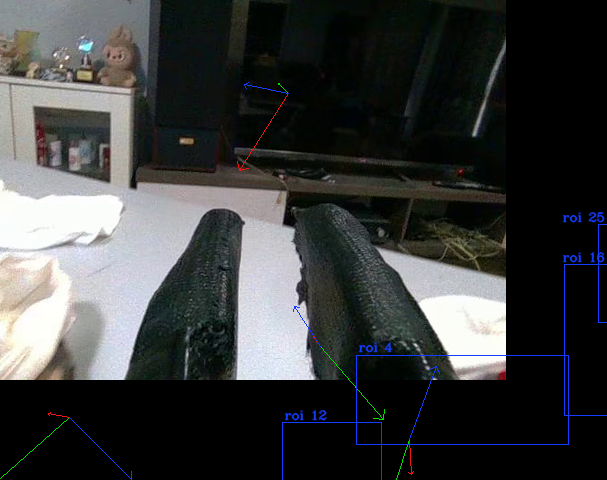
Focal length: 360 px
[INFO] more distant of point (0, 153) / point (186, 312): Point (0, 153)
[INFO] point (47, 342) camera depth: 0.8 feet
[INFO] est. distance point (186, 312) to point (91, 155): 4.8 feet
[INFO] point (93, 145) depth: 4.5 feet
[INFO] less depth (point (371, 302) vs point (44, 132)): Point (371, 302)
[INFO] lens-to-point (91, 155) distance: 4.5 feet
